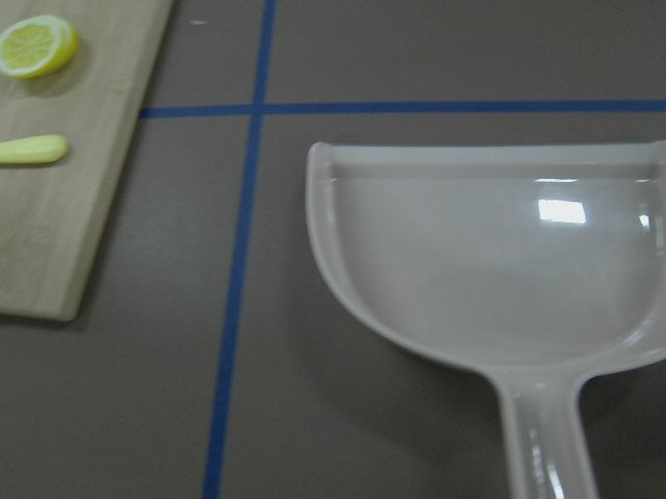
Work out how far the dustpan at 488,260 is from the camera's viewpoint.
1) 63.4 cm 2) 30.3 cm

2)

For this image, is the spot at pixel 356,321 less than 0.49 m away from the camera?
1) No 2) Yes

2)

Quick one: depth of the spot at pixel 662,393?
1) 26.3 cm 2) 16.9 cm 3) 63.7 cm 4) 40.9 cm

1)

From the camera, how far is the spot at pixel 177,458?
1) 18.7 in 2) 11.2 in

2)

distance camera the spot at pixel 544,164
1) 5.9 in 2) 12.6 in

2)

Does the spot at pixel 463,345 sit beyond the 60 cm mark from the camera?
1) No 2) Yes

1)

